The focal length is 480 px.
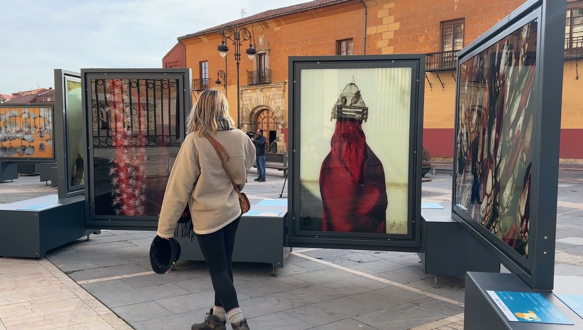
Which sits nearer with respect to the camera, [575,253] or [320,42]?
[575,253]

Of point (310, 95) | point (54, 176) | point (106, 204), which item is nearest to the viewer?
point (310, 95)

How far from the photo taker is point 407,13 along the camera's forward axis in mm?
23453

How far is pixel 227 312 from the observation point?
3.29 meters

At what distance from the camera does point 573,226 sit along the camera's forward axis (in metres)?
8.19

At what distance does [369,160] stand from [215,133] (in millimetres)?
2153

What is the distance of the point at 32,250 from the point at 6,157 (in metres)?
12.2

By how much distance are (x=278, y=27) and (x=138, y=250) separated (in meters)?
25.5

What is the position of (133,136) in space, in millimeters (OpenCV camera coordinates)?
(-2003, -363, 6098)

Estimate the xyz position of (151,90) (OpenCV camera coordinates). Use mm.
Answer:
(-1742, -922, 5973)

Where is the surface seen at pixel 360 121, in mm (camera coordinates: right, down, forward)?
(718, -449, 4965)

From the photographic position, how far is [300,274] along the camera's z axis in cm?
525

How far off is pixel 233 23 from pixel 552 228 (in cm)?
3333

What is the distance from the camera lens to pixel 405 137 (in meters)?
4.91

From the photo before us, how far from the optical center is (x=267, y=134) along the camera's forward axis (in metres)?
31.2

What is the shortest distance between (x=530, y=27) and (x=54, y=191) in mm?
12838

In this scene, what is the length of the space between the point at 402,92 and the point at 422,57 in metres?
0.40

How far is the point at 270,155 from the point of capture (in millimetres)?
20031

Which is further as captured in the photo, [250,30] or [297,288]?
[250,30]

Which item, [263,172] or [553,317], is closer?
[553,317]

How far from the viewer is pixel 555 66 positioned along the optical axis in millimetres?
2486

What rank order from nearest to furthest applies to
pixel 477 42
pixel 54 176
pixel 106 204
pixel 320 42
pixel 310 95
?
pixel 477 42, pixel 310 95, pixel 106 204, pixel 54 176, pixel 320 42

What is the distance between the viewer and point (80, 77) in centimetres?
630
